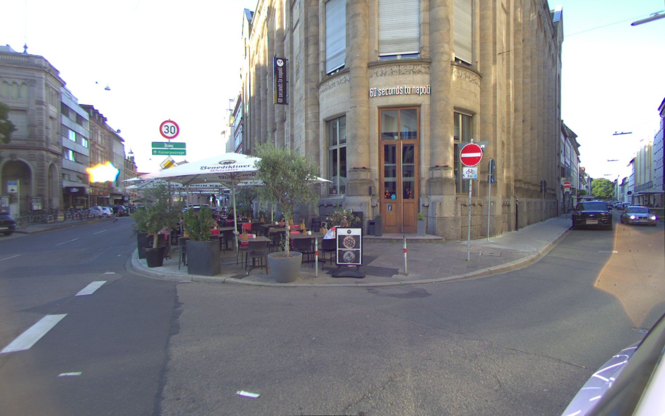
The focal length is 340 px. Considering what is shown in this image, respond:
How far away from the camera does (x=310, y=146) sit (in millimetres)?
16910

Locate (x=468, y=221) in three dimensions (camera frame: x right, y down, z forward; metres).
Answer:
(5.95, 0.72, 14.55)

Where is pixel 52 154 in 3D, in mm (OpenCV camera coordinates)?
(-35471, -6099, 44311)

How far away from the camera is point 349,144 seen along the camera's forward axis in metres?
14.9

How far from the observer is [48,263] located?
10.5 m

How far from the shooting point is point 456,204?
13496mm

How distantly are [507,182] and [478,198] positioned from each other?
4252 millimetres

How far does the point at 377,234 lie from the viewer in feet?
43.5

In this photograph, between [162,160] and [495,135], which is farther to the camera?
[495,135]

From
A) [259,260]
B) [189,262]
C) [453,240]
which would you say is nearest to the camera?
[189,262]

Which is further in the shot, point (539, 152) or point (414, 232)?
point (539, 152)

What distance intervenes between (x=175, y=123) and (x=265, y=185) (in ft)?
17.2

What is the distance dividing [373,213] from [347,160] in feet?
8.34

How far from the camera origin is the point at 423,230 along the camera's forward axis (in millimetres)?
13035

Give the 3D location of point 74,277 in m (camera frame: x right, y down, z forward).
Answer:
(-5.96, 1.67, 8.08)

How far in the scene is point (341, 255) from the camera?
8.11 m

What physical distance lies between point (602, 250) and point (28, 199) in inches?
1962

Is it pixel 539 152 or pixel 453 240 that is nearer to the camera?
pixel 453 240

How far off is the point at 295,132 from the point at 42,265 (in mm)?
12853

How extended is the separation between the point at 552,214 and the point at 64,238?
37218 mm

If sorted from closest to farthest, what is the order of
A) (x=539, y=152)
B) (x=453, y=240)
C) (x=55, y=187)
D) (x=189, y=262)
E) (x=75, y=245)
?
(x=189, y=262)
(x=453, y=240)
(x=75, y=245)
(x=539, y=152)
(x=55, y=187)

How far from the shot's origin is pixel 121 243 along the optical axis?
52.4ft

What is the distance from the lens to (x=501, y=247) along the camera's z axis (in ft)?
38.6
